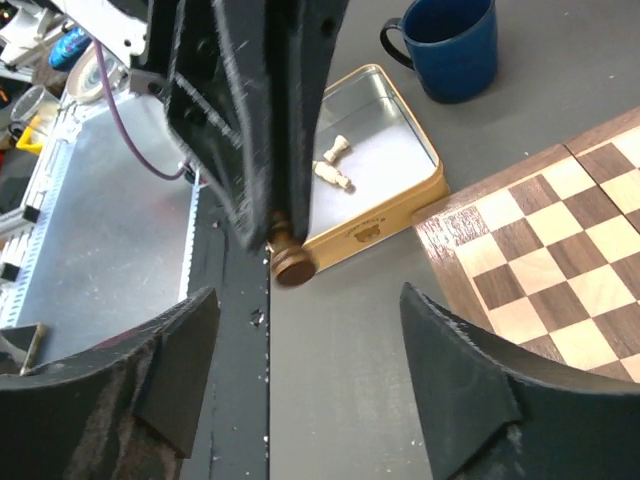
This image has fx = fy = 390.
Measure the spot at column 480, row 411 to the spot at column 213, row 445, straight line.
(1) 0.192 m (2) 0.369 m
(2)
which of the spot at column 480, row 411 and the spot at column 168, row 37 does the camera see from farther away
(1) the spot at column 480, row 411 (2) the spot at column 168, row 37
(2)
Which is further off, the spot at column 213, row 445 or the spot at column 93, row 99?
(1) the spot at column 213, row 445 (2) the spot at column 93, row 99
(2)
